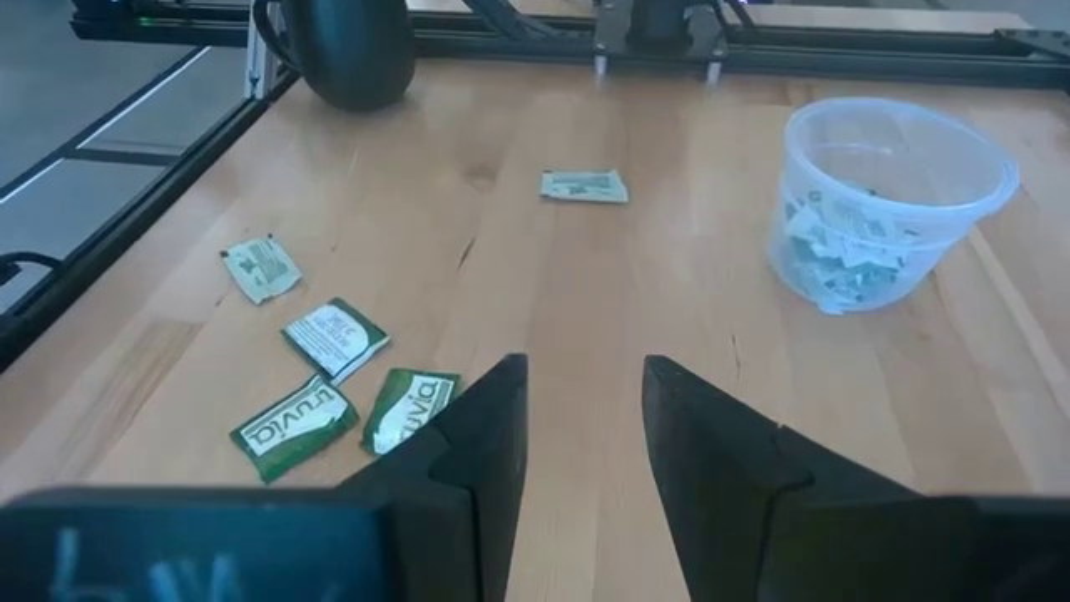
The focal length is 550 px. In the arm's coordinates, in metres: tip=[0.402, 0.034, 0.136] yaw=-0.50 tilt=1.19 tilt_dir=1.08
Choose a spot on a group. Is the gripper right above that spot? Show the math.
Group: at (336, 377)
Spot straight below the gripper: below the picture
Error right in the picture ≈ -0.116 m
Error up in the picture ≈ 0.114 m
Picture right, in the arm's axes = (cos(yaw), sin(yaw)) = (cos(-0.50), sin(-0.50)) = (0.878, -0.479)
Picture up, in the arm's axes = (-sin(yaw), cos(yaw)) = (0.479, 0.878)
Move = error right * picture right + error up * picture up = -0.116 * (0.878, -0.479) + 0.114 * (0.479, 0.878) = (-0.047, 0.156) m
New position = tip + move = (0.402, 0.034) + (-0.047, 0.156) = (0.355, 0.190) m
Distance to move = sqrt((-0.047)^2 + 0.156^2) = 0.163 m
Lined up (within 0.02 m)? 0.163 >= 0.02, so no
